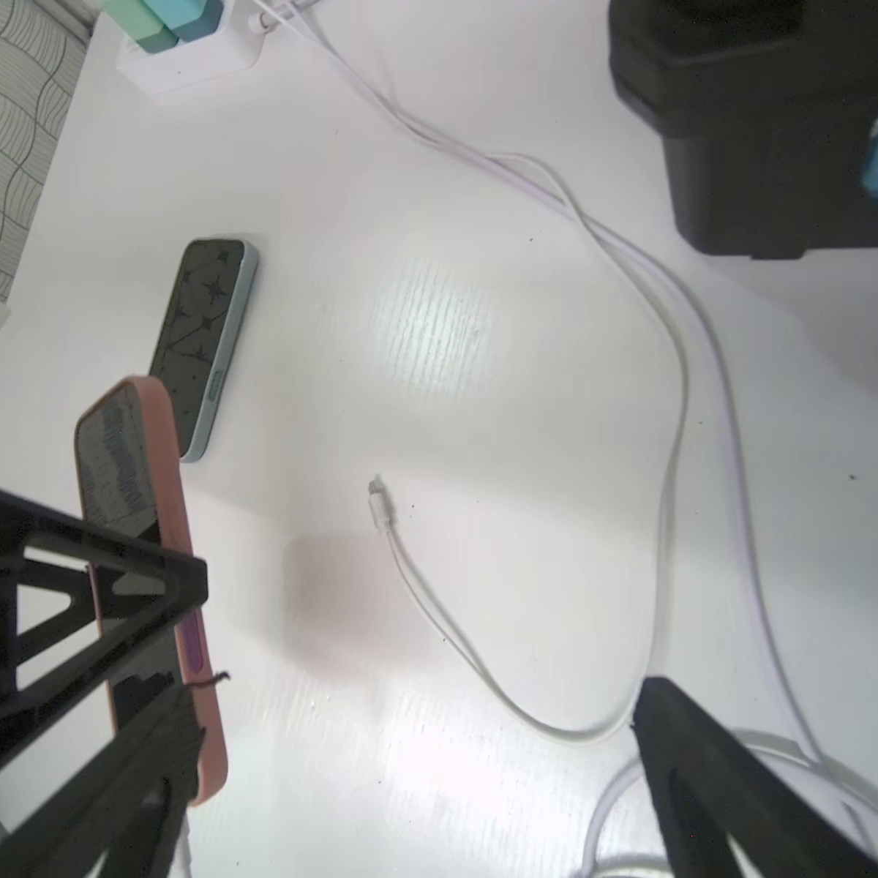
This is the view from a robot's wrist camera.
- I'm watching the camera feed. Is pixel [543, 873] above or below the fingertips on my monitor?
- In the picture, pixel [543, 873] is below the fingertips.
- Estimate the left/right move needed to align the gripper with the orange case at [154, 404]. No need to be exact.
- 4 inches to the left, approximately.
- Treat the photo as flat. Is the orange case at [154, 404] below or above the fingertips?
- The orange case at [154, 404] appears above the fingertips in the photo.
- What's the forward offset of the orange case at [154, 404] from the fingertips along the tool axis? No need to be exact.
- Around 5 inches forward.
